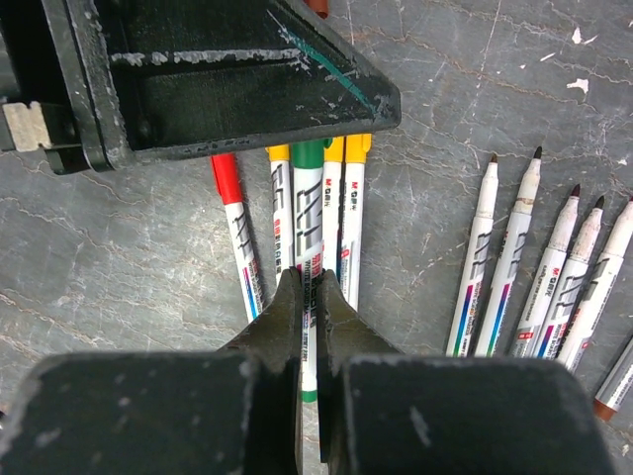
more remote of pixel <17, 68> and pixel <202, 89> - Pixel <202, 89>.
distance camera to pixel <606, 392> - 20.1 centimetres.
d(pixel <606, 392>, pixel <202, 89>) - 24.0 centimetres.
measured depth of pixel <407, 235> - 21.2 centimetres.
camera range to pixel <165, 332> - 22.9 centimetres.
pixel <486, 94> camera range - 20.5 centimetres.
